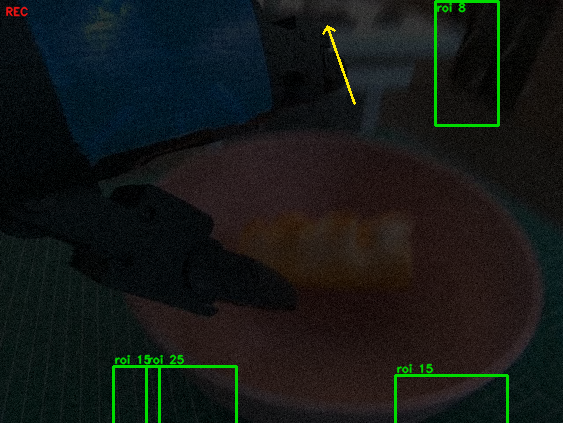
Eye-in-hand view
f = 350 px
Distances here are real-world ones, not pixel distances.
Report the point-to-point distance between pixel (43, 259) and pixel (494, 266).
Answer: Approx. 321 mm.
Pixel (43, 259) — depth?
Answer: Approx. 281 mm.
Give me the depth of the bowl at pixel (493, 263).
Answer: Approx. 171 mm.
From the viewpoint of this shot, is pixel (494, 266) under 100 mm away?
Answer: No.
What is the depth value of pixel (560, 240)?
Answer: Approx. 306 mm.
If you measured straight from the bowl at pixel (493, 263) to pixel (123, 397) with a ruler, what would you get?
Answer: Approx. 211 mm.
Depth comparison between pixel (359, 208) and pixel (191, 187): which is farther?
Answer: Pixel (359, 208).
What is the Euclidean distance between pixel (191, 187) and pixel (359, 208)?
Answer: Approx. 115 mm.
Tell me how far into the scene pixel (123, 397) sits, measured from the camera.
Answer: Approx. 193 mm.
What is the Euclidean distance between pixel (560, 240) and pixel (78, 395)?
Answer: Approx. 391 mm.
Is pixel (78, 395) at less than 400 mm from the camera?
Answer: Yes.
